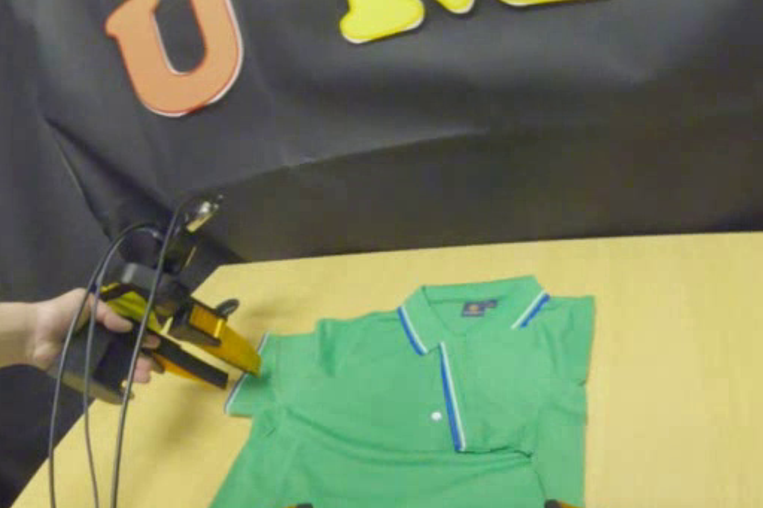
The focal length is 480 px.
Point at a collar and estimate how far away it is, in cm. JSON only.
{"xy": [520, 297], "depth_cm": 55.0}
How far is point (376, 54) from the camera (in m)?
0.527
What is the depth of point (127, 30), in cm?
57.2
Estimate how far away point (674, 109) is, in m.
0.452
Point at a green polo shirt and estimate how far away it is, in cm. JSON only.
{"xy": [415, 404], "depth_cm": 44.5}
